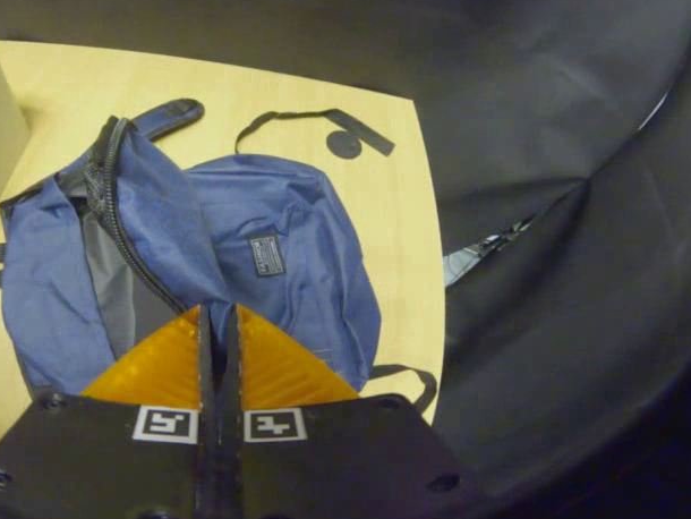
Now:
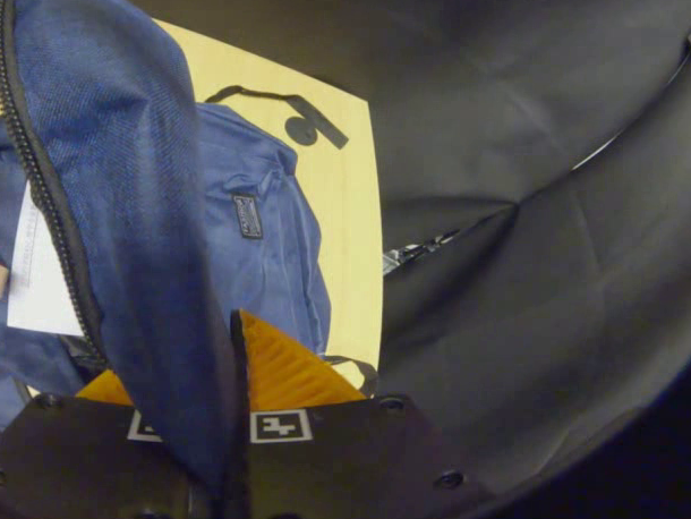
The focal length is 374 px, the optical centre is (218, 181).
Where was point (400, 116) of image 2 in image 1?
[448, 108]
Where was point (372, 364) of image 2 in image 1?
[433, 371]
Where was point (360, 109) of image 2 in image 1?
[406, 109]
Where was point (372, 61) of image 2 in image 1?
[406, 59]
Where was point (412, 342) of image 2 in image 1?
[501, 337]
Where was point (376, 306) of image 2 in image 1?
[439, 312]
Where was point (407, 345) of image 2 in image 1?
[495, 340]
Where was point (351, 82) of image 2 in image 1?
[391, 83]
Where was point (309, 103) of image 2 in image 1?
[349, 115]
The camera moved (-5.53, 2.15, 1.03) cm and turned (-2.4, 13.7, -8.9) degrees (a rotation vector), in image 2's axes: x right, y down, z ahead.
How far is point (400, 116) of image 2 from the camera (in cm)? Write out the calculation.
Same point in image 1: (448, 108)
Lens distortion: too large to triangulate
Depth by eye ≈ 62.6 cm
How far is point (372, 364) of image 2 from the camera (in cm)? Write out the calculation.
Same point in image 1: (433, 371)
Lens distortion: too large to triangulate
Depth by eye ≈ 36.5 cm
